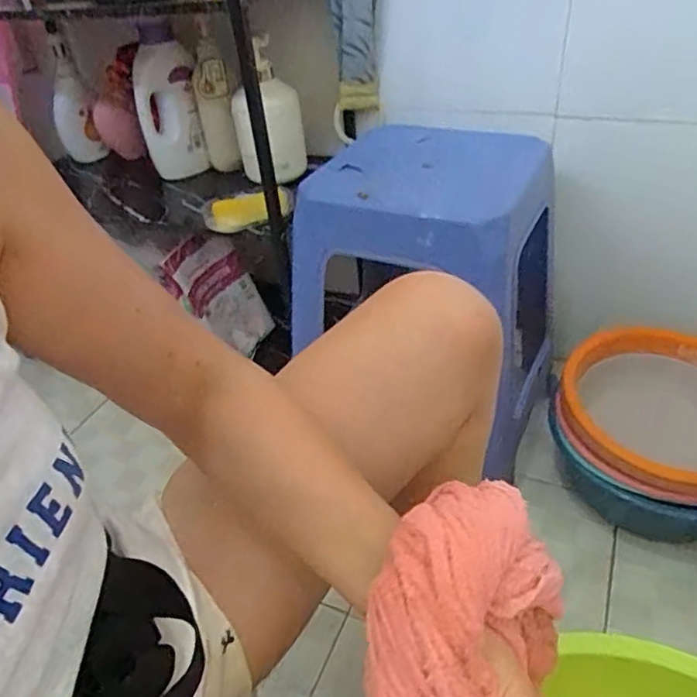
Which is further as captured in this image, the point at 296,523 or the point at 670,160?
the point at 670,160

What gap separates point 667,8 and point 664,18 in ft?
0.046

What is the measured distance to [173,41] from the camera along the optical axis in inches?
34.64

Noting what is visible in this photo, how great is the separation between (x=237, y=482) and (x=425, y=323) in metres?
0.187

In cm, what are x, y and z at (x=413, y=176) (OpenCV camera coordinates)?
(8.2, -21.6, 76.1)

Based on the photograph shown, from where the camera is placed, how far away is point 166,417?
15.65 inches

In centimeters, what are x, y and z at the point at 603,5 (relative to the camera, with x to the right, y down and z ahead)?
(36.1, -48.5, 85.7)

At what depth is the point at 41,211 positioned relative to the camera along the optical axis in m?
0.267

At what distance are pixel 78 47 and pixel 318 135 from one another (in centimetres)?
37.3

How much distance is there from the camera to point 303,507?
385mm

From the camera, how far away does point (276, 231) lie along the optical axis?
2.743 ft

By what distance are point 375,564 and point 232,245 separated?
29.52 inches

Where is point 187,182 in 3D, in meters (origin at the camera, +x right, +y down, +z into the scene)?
(-0.259, -0.268, 0.977)

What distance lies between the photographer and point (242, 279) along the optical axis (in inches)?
41.48

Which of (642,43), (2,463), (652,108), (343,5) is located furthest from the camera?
(652,108)

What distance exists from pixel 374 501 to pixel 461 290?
0.583 feet

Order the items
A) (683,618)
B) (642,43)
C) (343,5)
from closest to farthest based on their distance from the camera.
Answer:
(683,618) → (343,5) → (642,43)

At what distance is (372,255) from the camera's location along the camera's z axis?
2.342 ft

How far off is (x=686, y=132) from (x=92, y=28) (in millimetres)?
983

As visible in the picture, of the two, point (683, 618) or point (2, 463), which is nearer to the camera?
point (2, 463)

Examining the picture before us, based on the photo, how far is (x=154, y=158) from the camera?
96.0 cm

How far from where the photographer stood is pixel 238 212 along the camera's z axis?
33.22 inches

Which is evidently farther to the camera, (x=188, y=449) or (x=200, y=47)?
(x=200, y=47)
